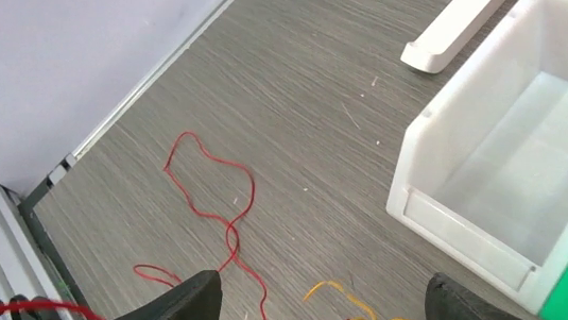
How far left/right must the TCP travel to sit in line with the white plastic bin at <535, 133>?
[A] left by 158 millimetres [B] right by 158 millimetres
B

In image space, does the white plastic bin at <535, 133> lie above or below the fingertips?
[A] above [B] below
A

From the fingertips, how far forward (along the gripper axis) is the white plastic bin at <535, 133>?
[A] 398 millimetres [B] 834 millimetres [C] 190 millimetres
C

